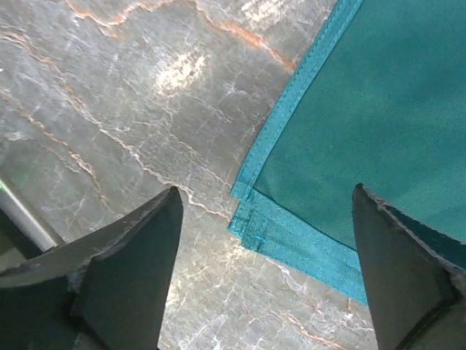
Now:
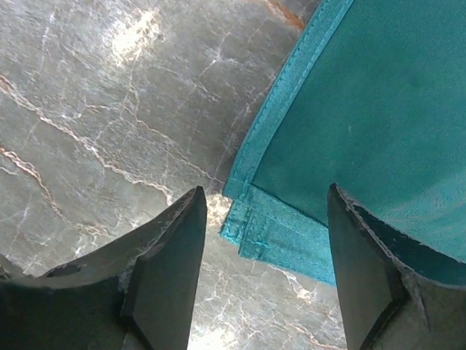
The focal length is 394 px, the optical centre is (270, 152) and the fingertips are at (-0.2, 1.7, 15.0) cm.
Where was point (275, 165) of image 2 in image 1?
[272, 174]
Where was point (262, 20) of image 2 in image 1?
[265, 63]
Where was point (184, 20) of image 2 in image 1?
[209, 61]
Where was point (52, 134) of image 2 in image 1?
[107, 142]
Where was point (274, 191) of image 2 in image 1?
[271, 195]
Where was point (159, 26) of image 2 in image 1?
[190, 65]
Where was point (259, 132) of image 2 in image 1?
[260, 147]
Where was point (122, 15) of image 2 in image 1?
[165, 56]
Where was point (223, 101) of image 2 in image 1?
[234, 122]
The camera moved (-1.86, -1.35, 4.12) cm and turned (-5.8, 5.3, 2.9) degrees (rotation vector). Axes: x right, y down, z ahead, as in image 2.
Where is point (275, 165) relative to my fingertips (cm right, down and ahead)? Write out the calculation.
Match in image 1: (272, 174)
Lens distortion: small
Without the rotation = (272, 174) rotated by (5.8, -5.3, -2.9) degrees = (236, 135)
Parallax in x = 236 - 275 = -39 px
Pixels from centre = 236 - 270 = -34 px
Depth = (focal length * move right - pixels from centre * move ahead) / parallax = (394 * (-1.86) - (-34) * 4.12) / (-39) = (-732.84 - (-140.08)) / (-39) = -592.76 / (-39) = 15.2 cm
Right of the camera = (x - centre x) * depth / focal length = (275 - 270) * 15.2 / 394 = 0.2 cm
Down from the camera = (y - centre y) * depth / focal length = (165 - 152) * 15.2 / 394 = 0.5 cm
Offset = (right, down, depth) - fingertips = (0.2, 0.5, 15.2) - (-0.2, 1.7, 15.0) = (0.4, -1.2, 0.2) cm
Between the fingers? maybe
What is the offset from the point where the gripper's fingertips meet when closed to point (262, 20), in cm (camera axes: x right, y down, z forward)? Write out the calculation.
Match in image 1: (265, 63)
Lens distortion: small
Without the rotation = (265, 63) rotated by (5.8, -5.3, -2.9) degrees = (222, 21)
Parallax in x = 222 - 262 = -40 px
Pixels from centre = 222 - 270 = -48 px
Depth = (focal length * move right - pixels from centre * move ahead) / parallax = (394 * (-1.86) - (-48) * 4.12) / (-40) = (-732.84 - (-197.76)) / (-40) = -535.08 / (-40) = 13.4 cm
Right of the camera = (x - centre x) * depth / focal length = (262 - 270) * 13.4 / 394 = -0.3 cm
Down from the camera = (y - centre y) * depth / focal length = (20 - 152) * 13.4 / 394 = -4.5 cm
Offset = (right, down, depth) - fingertips = (-0.3, -4.5, 13.4) - (-0.2, 1.7, 15.0) = (-0.1, -6.2, -1.6) cm
Between the fingers? no
